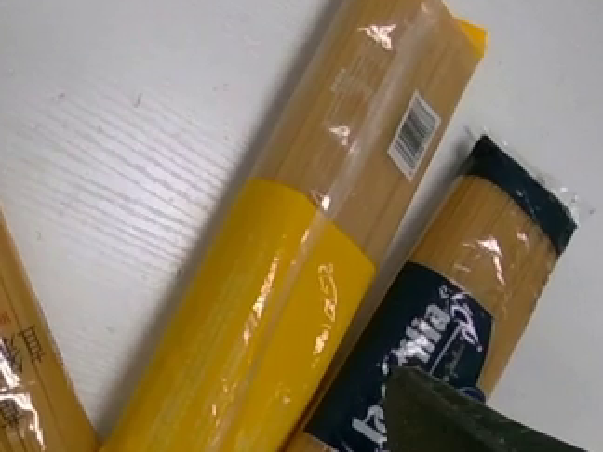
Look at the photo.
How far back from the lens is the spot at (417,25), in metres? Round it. Approx. 0.38 metres.
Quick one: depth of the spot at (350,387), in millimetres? Approx. 340 millimetres.
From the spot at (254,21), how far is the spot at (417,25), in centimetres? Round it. Approx. 8 centimetres.
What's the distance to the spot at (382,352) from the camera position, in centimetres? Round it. Approx. 35 centimetres.
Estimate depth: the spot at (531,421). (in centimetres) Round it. Approx. 43 centimetres.
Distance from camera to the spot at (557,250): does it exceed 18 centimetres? Yes.
